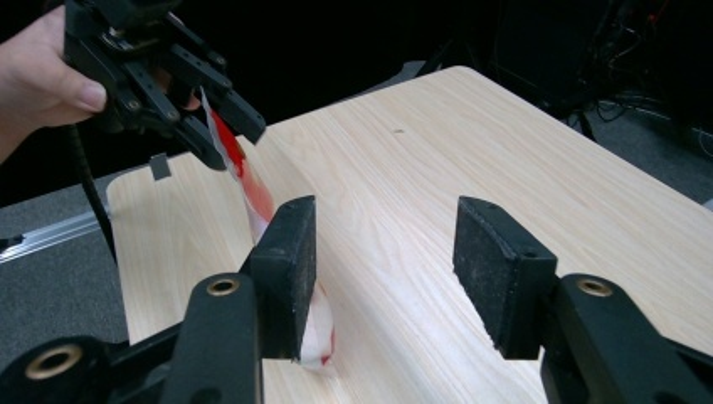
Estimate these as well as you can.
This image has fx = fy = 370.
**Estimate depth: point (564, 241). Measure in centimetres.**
38.7 cm

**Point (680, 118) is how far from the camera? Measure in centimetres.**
148.2 cm

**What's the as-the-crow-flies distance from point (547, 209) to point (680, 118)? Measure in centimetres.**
157.3 cm

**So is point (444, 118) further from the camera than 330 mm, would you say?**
Yep

